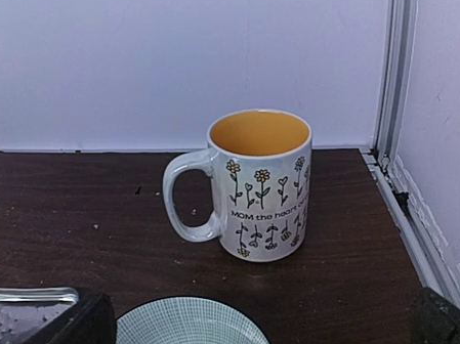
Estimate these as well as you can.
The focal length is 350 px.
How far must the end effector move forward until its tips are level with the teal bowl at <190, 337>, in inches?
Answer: Approx. 2.6 in.
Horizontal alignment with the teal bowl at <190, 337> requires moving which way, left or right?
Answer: For the teal bowl at <190, 337>, it's left.
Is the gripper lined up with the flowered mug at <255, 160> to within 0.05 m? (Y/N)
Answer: Y
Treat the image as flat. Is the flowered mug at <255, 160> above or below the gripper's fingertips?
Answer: In the image, the flowered mug at <255, 160> is above the gripper's fingertips.
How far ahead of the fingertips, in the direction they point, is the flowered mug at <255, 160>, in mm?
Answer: That'd be 157 mm.
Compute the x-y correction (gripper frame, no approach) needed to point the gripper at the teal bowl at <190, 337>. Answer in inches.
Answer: Aligning the claw with the teal bowl at <190, 337> in gripper coordinates takes 1.8 in to the left and 4.8 in down.
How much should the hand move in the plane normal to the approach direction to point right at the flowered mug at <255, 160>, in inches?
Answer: You'd move 0.1 in to the left and 1.3 in down.
